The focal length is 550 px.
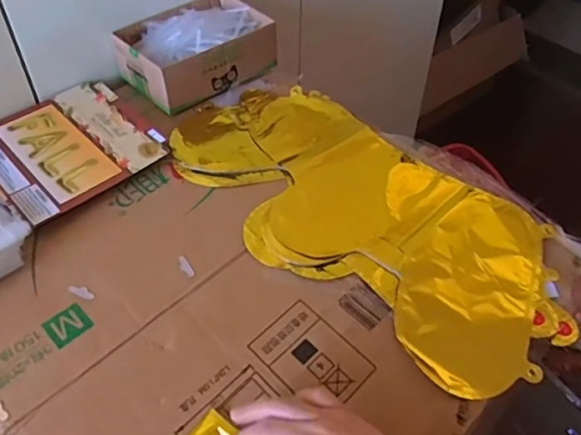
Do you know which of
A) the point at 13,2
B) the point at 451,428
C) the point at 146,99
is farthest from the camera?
the point at 146,99

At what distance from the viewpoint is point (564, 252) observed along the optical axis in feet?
1.840

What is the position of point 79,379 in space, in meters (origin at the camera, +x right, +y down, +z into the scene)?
(-0.170, 0.128, 0.462)

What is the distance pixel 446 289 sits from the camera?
0.524 metres

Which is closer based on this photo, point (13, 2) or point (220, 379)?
point (220, 379)

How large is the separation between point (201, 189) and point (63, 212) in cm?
14.4

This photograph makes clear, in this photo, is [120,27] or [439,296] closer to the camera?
[439,296]

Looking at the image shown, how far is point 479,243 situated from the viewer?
1.824ft

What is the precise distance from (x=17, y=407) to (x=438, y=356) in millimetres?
339

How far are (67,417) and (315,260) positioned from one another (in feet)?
0.807

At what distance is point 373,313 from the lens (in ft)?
1.674

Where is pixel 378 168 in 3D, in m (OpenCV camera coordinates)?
(0.100, -0.058, 0.627)

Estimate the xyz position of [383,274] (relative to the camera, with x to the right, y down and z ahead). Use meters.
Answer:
(0.088, 0.052, 0.531)

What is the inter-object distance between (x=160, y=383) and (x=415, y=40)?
3.995 feet

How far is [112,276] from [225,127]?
239 mm

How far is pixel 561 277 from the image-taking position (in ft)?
1.789

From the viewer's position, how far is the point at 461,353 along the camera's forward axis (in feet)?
1.583

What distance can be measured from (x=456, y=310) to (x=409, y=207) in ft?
0.413

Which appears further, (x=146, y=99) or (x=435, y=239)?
(x=146, y=99)

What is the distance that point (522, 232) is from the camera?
565 mm

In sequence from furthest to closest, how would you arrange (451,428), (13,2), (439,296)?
(13,2) → (439,296) → (451,428)

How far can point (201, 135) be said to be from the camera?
0.667 metres

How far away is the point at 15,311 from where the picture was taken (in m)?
0.504
